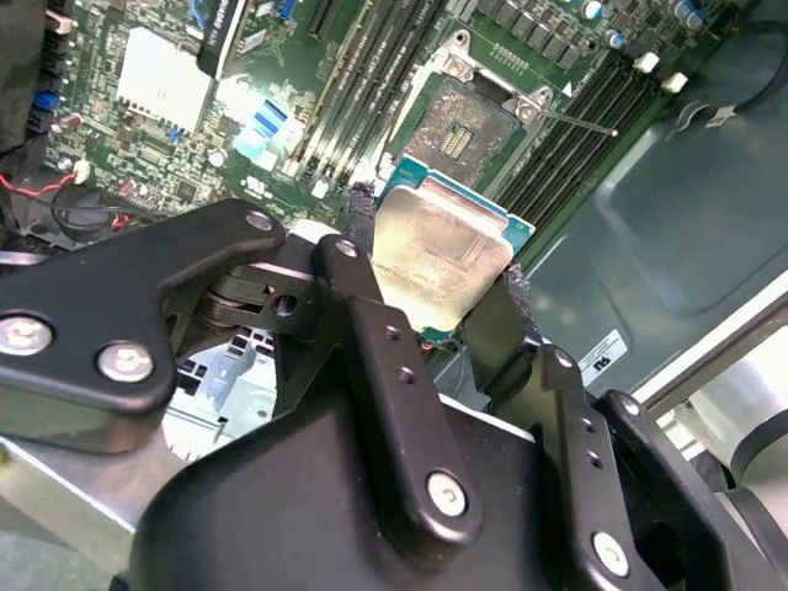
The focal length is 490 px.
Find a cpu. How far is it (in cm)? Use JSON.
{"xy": [432, 240], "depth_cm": 14.2}
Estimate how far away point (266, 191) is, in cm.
31.0
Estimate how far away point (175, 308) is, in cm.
8.4
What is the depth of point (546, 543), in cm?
7.4
